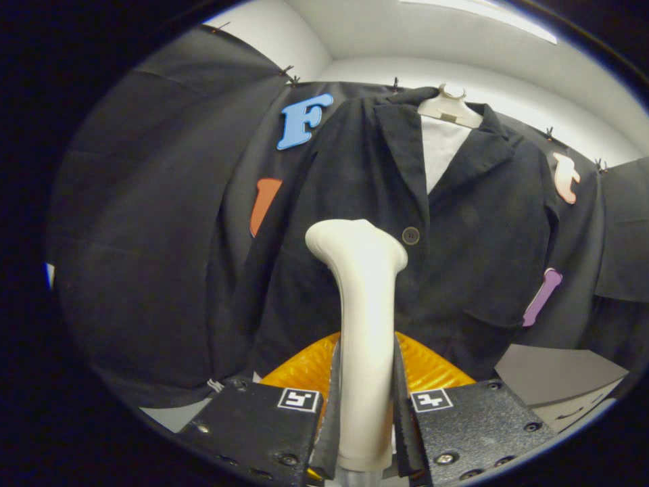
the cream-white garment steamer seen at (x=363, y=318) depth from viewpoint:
4.6 inches
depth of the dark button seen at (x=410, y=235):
9.1 inches
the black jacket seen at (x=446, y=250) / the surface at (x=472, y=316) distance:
3.8 inches
